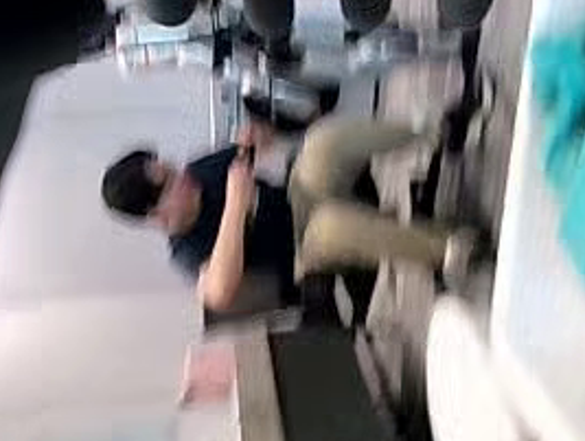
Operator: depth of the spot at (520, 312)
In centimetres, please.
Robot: The camera is 50.5 centimeters from the spot at (520, 312).
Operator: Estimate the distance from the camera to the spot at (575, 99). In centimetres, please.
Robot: Looks like 40.8 centimeters.
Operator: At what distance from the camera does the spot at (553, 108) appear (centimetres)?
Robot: 42.5 centimeters or so.
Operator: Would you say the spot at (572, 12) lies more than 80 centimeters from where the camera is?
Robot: no
